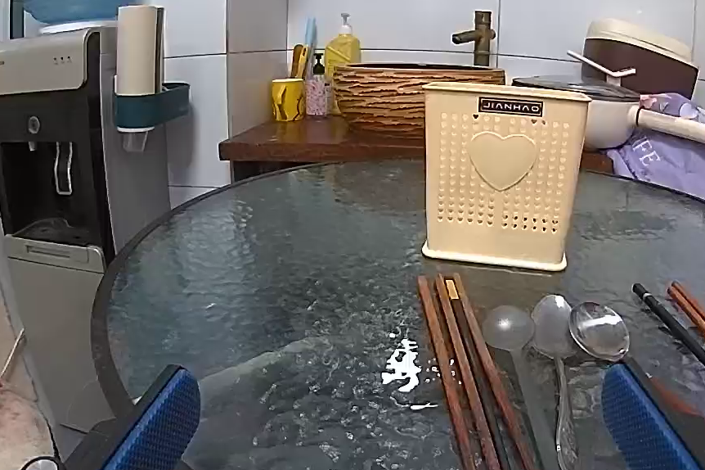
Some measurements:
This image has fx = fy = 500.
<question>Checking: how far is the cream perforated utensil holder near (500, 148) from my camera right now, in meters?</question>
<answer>~0.415 meters</answer>
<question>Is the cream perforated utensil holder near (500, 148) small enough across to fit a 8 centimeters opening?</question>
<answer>No</answer>
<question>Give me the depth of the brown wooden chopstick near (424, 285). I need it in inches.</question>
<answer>~15.8 inches</answer>
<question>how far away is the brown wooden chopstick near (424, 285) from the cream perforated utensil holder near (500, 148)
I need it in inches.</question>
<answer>~5.2 inches</answer>
